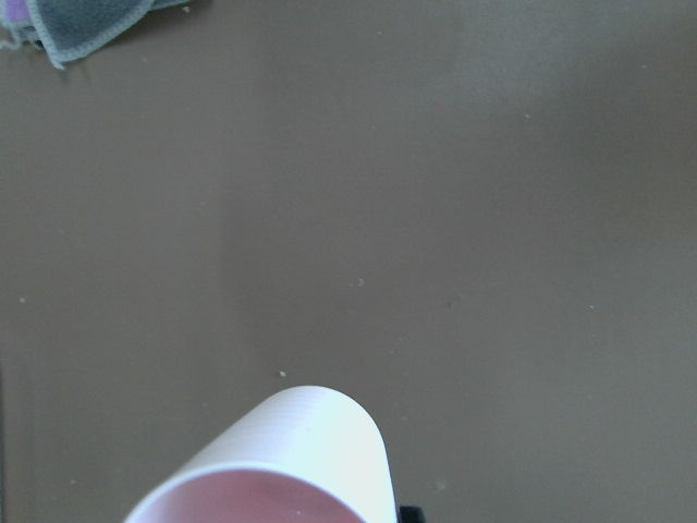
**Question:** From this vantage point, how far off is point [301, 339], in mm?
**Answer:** About 274 mm.

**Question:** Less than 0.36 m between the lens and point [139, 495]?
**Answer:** Yes.

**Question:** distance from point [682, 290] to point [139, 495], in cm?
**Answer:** Estimated: 30.9 cm.

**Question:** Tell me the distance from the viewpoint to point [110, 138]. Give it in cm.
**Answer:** Close to 29.3 cm.

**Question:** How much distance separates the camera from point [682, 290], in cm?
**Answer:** Approximately 24.3 cm.

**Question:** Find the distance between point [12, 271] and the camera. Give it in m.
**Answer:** That's 0.303 m.

